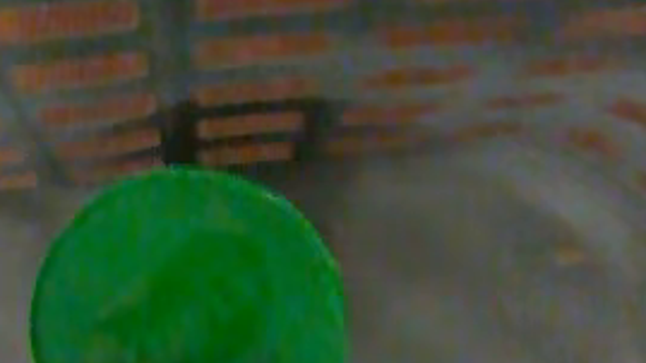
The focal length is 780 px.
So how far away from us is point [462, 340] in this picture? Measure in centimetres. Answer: 24.8 centimetres
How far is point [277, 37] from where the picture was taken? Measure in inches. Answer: 6.1 inches
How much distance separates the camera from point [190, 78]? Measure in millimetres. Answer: 170 millimetres
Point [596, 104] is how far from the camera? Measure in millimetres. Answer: 216 millimetres
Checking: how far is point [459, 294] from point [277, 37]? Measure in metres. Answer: 0.125 metres
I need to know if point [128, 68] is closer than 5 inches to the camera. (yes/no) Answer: no
